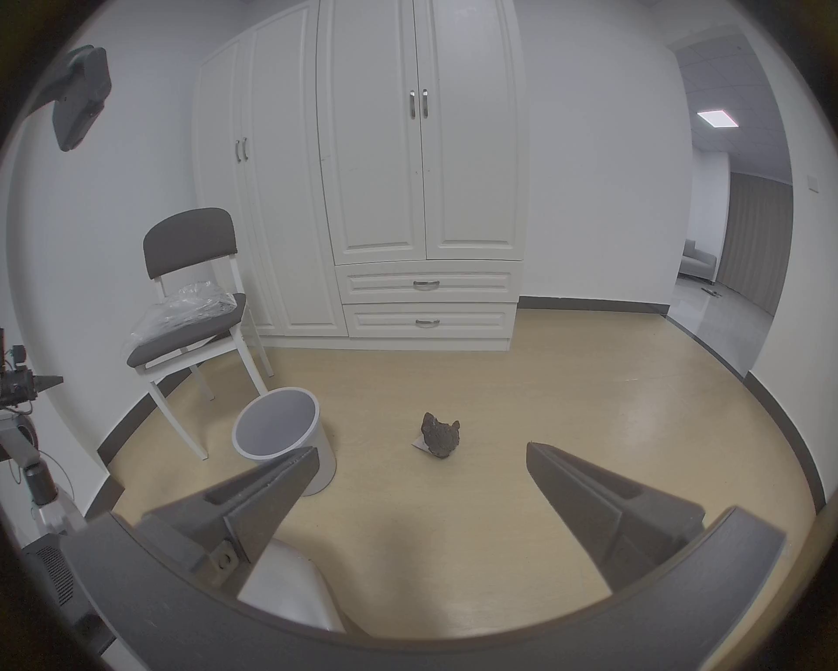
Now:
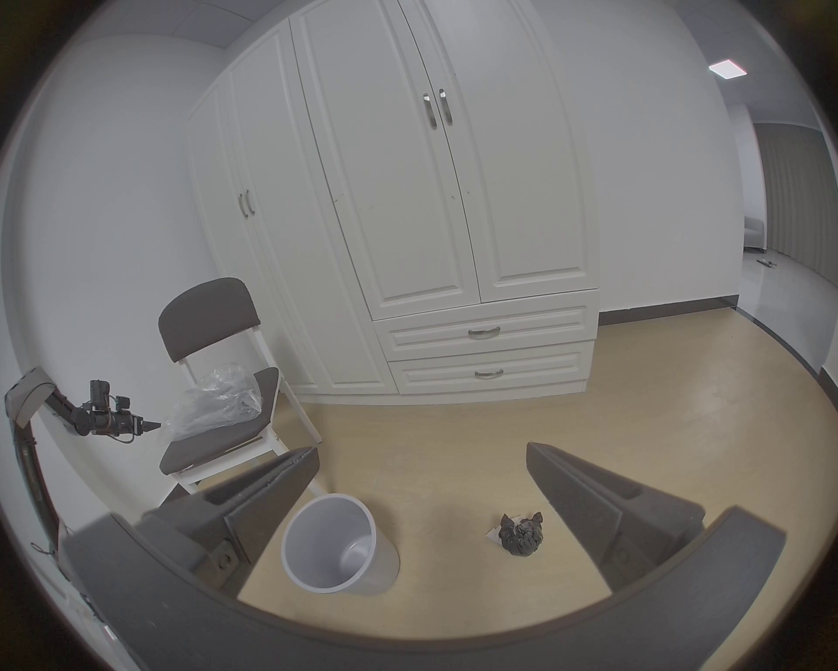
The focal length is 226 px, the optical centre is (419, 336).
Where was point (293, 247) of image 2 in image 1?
[277, 193]
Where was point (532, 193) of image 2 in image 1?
[477, 179]
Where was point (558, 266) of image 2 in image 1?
[491, 238]
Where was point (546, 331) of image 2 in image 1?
[477, 289]
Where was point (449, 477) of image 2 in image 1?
[385, 401]
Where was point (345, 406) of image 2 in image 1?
[297, 349]
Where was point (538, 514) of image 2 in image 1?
[457, 422]
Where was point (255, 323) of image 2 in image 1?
[233, 251]
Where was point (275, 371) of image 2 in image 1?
[243, 296]
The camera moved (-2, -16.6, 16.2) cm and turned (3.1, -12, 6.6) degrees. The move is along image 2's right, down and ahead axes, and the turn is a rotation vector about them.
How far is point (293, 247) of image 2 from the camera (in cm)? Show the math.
Same point in image 1: (277, 193)
Lens distortion: too large to triangulate
Depth by eye: about 75.6 cm
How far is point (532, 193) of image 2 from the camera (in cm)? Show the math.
Same point in image 1: (477, 179)
Lens distortion: too large to triangulate
Depth by eye: about 52.5 cm
